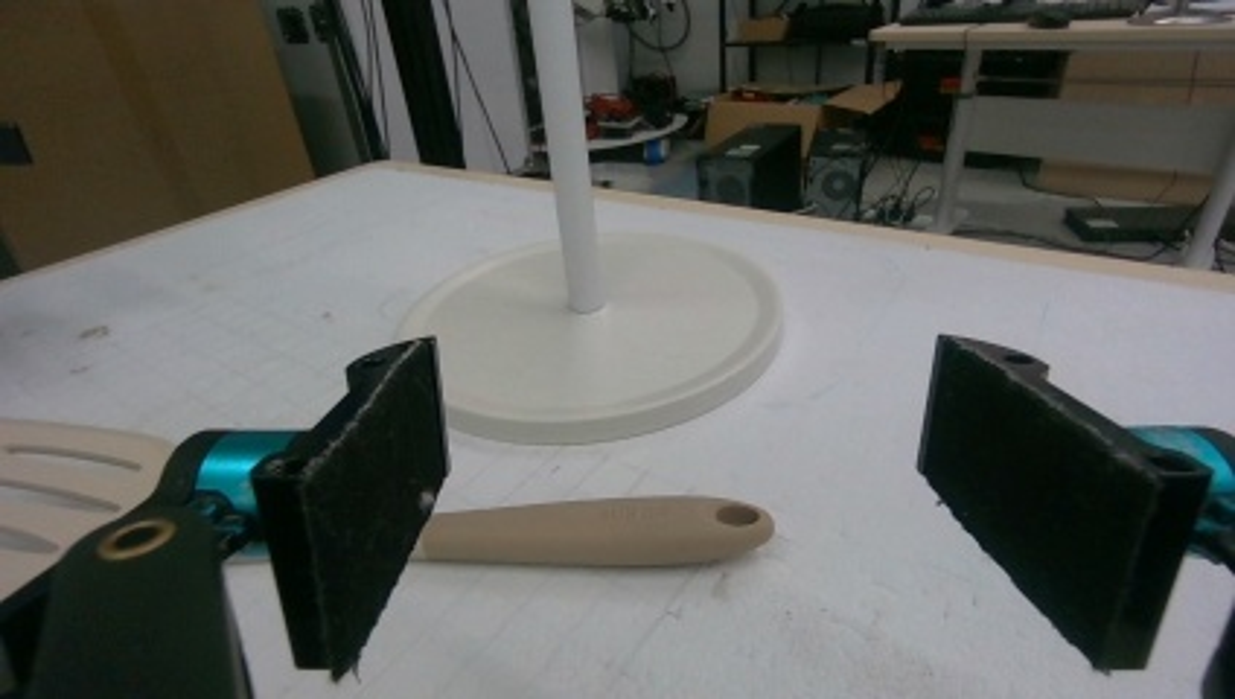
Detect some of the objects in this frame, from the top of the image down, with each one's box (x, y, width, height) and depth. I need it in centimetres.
1. cardboard box: [0, 0, 312, 271], 161.0 cm
2. white desk: [871, 20, 364, 248], 149.4 cm
3. cardboard box: [1037, 52, 198, 152], 182.1 cm
4. cardboard box: [705, 82, 195, 75], 238.7 cm
5. white desk: [588, 114, 99, 37], 294.3 cm
6. black electronic device: [696, 122, 105, 91], 171.6 cm
7. black electronic device: [804, 128, 61, 93], 171.3 cm
8. white desk: [0, 166, 1235, 533], 40.5 cm
9. black electronic device: [1063, 207, 172, 38], 184.7 cm
10. white round base stand: [399, 233, 382, 210], 31.9 cm
11. beige slotted spatula: [0, 419, 775, 181], 27.1 cm

